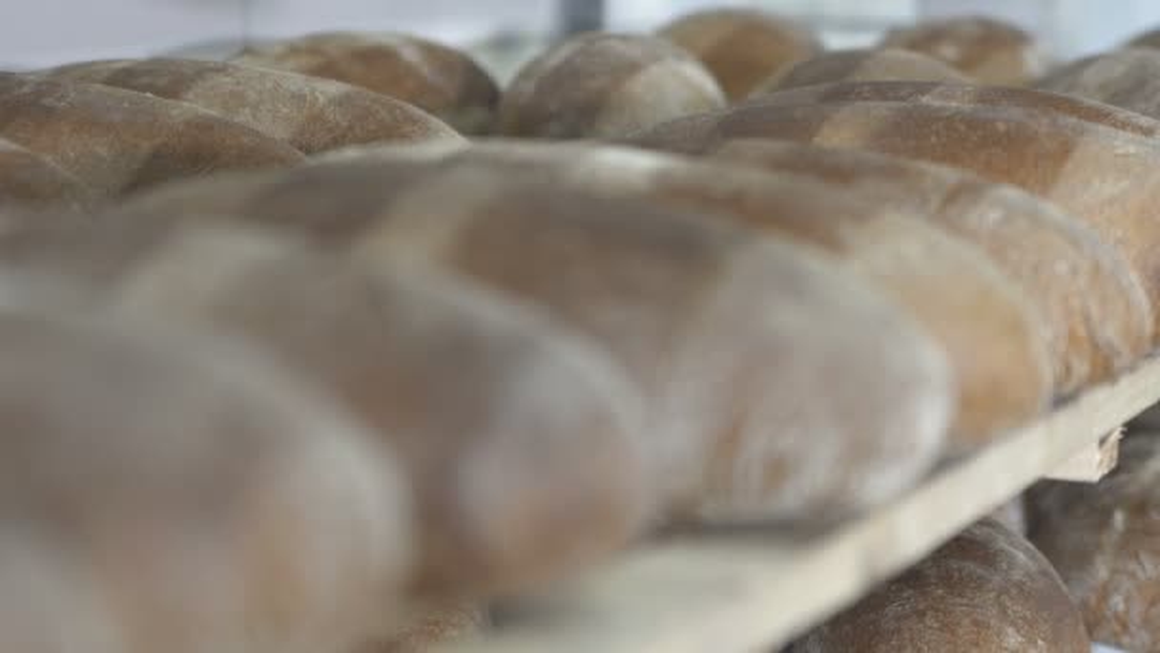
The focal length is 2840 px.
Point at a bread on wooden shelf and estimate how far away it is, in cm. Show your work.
Location: (659, 325)
Endpoints: (172, 188), (939, 445)
Span in pixels = sqrt((939 - 172)^2 + (445 - 188)^2) = 809 px
Physical span: about 25.0 cm
Distance from the camera = focal length * physical span / span in pixels = 2840 * 25.0 / 809 = 87.8 cm
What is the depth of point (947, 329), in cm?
96.3
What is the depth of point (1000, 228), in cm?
107.5
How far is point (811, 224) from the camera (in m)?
0.967
